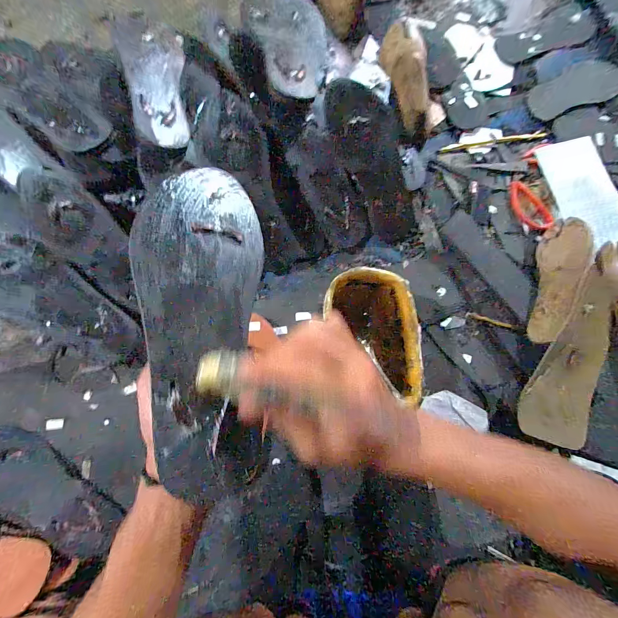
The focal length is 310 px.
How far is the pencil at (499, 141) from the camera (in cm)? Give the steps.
Opposite edges: (438, 150), (546, 134)
Physical size across the view ≈ 20.5 cm
Size in the image = √((546 − 438)² + (150 − 134)²) = 109 px
Distance from the camera = focal length × physical size ÷ size in the image = 310 × 20.5 ÷ 109 = 58.3 cm
